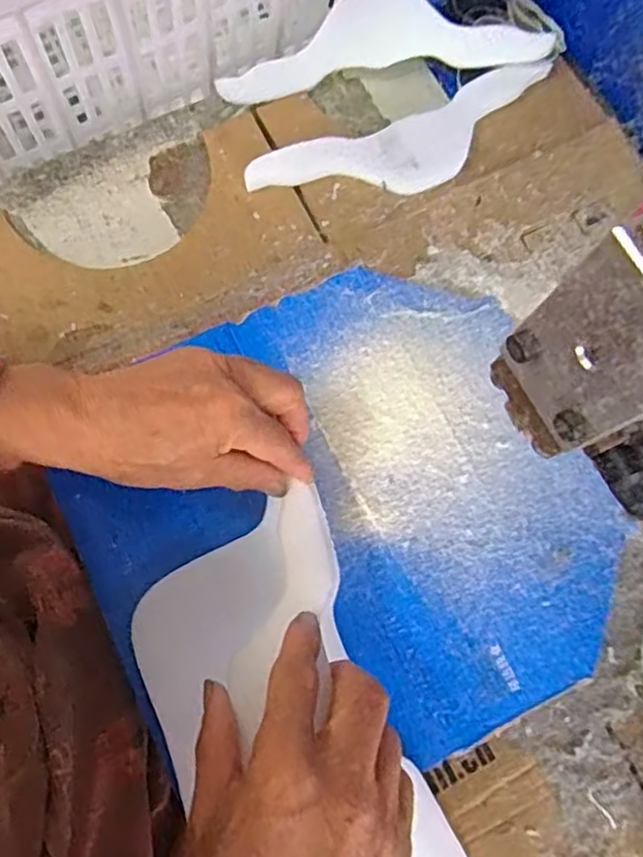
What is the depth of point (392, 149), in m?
0.484
